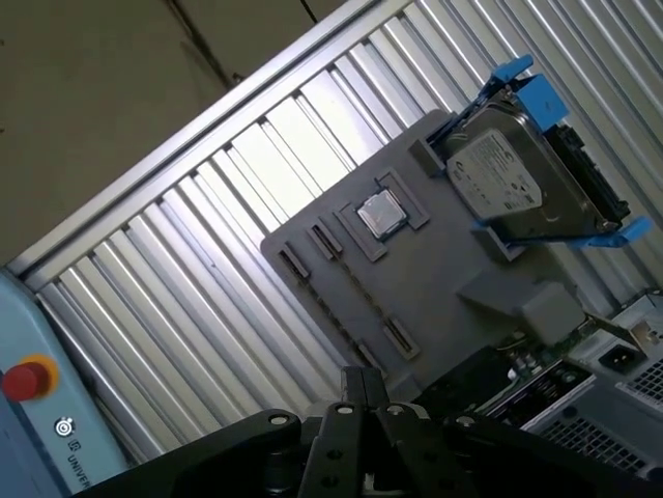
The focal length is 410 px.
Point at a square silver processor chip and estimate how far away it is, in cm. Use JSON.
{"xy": [383, 215], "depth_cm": 35.3}
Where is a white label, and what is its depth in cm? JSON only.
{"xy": [489, 173], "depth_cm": 28.9}
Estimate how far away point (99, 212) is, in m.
0.365
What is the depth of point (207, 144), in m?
0.369
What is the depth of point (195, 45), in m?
0.902
